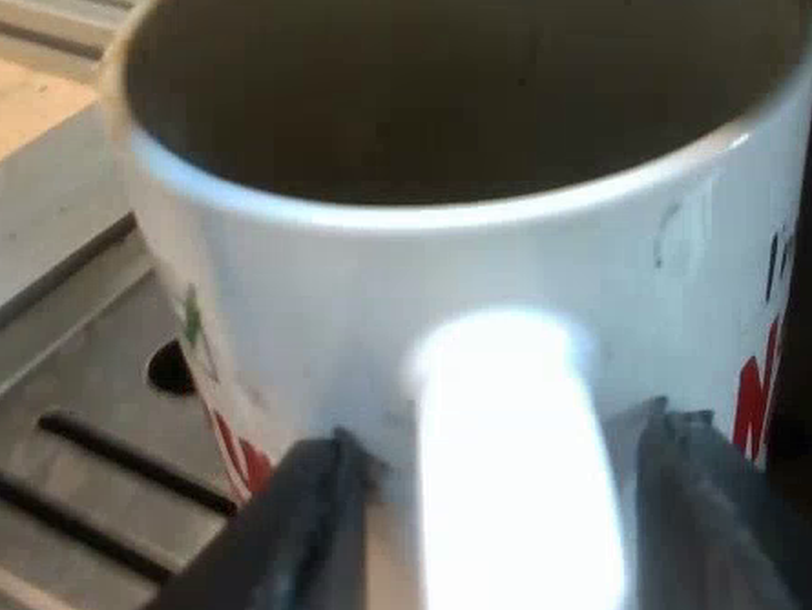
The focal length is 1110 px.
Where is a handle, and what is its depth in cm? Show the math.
Pixel: (524, 576)
Endpoints: (420, 501), (613, 488)
Apparent span = sqrt((613 - 420)^2 + (501 - 488)^2) = 193 px
Real span: about 1.8 cm
Depth = focal length * real span / apparent span = 1110 * 1.8 / 193 = 10.4 cm
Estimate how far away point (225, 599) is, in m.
0.09
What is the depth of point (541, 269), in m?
0.12
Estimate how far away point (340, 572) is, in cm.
11.0
